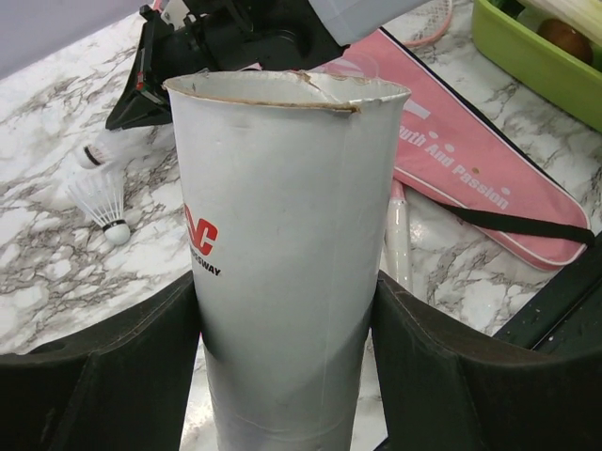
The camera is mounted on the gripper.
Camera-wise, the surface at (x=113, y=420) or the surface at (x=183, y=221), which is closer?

surface at (x=113, y=420)

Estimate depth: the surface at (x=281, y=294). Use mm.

107

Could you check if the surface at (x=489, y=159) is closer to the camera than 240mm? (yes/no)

no

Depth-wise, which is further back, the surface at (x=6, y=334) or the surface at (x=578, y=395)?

surface at (x=6, y=334)

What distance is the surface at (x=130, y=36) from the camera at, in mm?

582

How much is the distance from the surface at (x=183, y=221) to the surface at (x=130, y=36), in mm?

355

